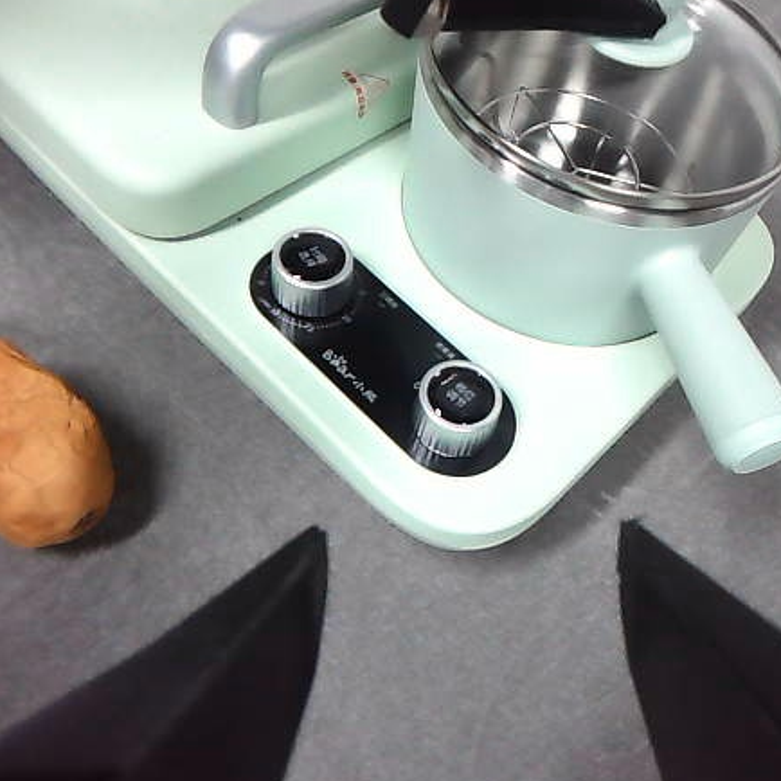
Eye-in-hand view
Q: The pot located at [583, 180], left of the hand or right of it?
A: right
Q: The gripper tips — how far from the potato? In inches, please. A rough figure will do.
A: 10
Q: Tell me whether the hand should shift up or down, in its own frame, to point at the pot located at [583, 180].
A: up
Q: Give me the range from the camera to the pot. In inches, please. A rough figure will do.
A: 11
